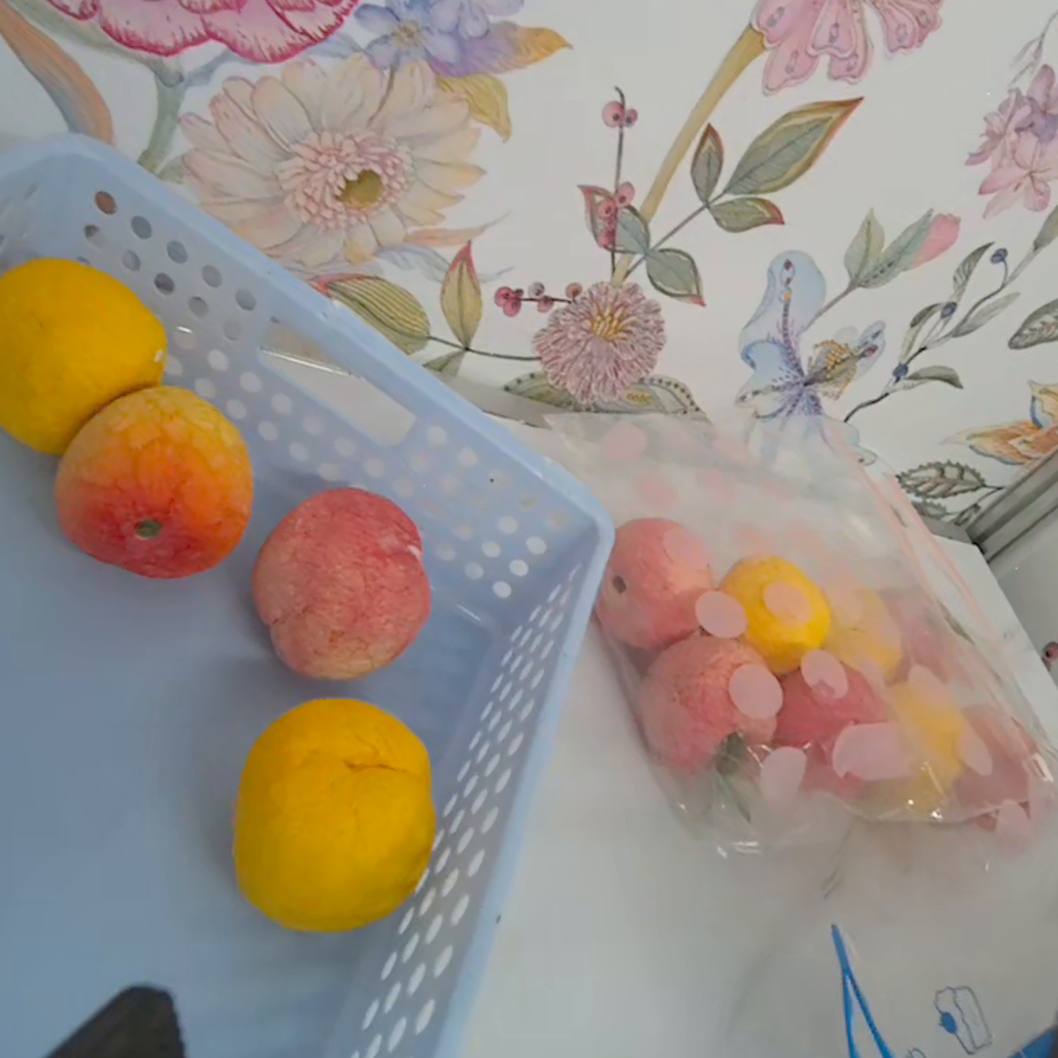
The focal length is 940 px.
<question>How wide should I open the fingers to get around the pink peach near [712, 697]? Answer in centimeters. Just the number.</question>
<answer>6.2</answer>
